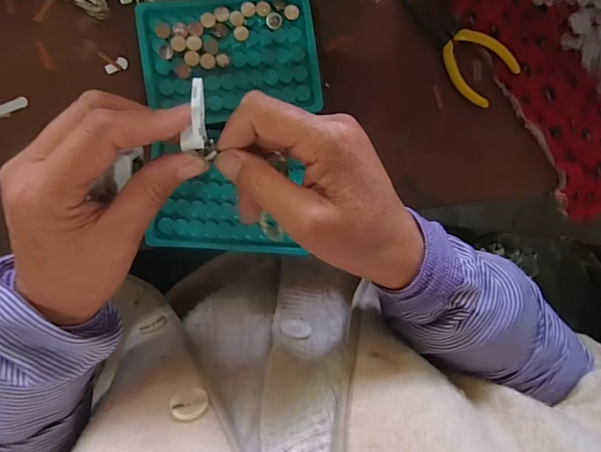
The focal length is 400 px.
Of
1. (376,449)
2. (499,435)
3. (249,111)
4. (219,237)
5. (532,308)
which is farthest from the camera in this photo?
(219,237)

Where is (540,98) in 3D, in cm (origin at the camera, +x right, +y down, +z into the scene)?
(21.0, -11.3, 36.1)

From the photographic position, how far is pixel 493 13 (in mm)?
348

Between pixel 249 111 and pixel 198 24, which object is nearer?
pixel 249 111

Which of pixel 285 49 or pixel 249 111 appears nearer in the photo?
pixel 249 111

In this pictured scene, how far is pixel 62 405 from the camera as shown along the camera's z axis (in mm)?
244

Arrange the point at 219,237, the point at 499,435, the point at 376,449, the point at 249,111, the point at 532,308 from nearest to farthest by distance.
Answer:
the point at 249,111
the point at 376,449
the point at 499,435
the point at 532,308
the point at 219,237

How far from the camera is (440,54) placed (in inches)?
13.64

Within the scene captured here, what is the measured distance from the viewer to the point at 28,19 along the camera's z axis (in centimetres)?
29.6

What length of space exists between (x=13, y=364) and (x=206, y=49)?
0.777 feet

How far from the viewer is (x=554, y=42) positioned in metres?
0.360

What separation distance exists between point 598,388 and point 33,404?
1.193ft

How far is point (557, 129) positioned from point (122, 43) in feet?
1.242

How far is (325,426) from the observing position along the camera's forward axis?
23.8 cm

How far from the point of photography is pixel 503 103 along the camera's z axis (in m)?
0.357

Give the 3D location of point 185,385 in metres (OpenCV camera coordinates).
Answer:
(-0.073, 0.099, 0.257)

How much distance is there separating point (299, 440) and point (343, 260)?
0.342ft

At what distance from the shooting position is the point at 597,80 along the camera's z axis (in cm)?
36.7

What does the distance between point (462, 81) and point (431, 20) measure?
59 mm

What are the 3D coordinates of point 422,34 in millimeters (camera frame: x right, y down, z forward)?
(105, -166, 344)

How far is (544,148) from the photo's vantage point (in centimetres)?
36.6

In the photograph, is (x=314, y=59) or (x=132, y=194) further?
(x=314, y=59)

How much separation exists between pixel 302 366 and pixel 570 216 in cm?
29.7
